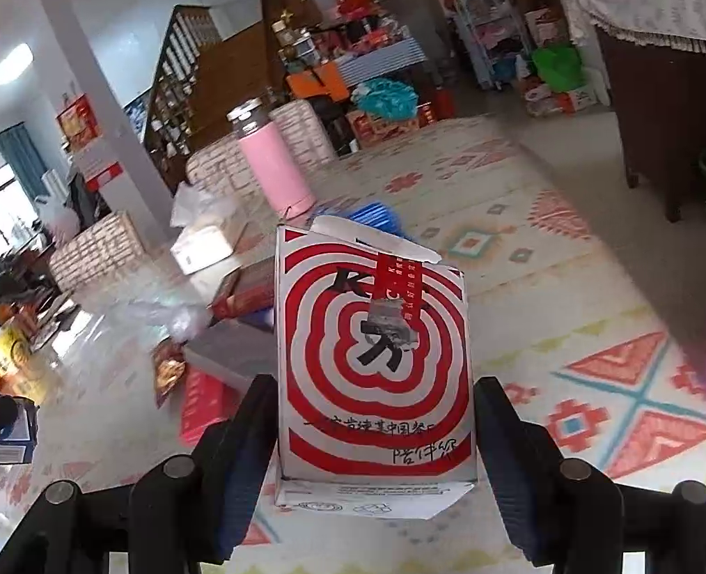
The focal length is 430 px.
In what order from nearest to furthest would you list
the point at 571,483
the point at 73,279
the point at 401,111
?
the point at 571,483, the point at 73,279, the point at 401,111

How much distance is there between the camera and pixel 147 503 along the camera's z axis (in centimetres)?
6.4

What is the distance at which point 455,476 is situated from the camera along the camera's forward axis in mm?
101

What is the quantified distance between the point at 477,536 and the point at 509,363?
111mm

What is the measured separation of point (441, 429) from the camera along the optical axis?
10.8 centimetres

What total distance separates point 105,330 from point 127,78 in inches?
191.02

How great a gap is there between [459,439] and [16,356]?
3.357 ft

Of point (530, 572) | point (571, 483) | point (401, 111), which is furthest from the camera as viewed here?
point (401, 111)

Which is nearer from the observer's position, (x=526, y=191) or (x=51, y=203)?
(x=526, y=191)

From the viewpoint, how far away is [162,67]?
11.873 feet

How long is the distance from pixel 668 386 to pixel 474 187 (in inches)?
12.91

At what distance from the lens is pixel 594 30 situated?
4.014 feet

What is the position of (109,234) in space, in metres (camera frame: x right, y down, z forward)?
(-0.645, -0.133, 0.994)

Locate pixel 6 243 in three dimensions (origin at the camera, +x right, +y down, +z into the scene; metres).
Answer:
(-4.831, -0.547, 4.471)

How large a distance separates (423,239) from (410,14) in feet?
15.862

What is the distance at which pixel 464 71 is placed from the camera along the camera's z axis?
3.943 meters

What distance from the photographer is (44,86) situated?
7.428ft

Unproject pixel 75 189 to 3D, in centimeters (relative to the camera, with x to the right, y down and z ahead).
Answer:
(-222.4, -74.8, 282.6)

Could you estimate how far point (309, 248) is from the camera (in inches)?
5.24

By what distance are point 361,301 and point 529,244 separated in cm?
25.4

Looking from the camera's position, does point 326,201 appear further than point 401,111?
No

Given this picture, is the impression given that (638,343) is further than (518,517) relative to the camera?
Yes

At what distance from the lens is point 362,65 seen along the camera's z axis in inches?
106.78
